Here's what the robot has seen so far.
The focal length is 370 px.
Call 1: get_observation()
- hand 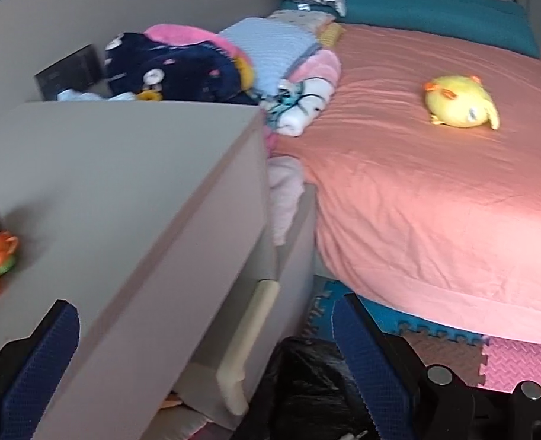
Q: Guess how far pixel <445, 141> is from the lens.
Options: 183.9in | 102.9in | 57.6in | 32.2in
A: 32.2in
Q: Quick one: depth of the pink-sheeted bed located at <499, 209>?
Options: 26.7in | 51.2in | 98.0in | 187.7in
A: 26.7in
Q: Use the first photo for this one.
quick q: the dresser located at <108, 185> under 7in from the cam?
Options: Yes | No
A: No
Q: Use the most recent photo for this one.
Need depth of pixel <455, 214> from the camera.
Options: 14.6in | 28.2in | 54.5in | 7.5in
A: 28.2in
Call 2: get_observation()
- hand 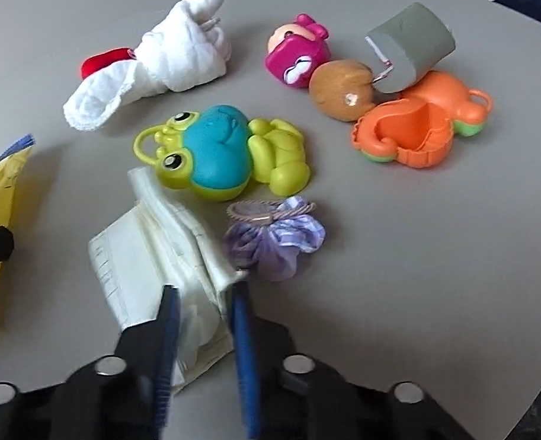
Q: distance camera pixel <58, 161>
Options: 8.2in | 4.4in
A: 8.2in
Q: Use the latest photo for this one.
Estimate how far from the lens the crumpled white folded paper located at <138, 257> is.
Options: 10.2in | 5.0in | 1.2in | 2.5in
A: 5.0in
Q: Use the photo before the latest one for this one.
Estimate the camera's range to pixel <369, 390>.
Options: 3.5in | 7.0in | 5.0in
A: 3.5in
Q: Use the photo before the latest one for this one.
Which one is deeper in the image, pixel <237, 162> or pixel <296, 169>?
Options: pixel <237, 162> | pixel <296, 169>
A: pixel <296, 169>
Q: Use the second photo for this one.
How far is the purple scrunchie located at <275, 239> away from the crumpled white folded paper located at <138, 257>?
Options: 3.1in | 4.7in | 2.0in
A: 2.0in
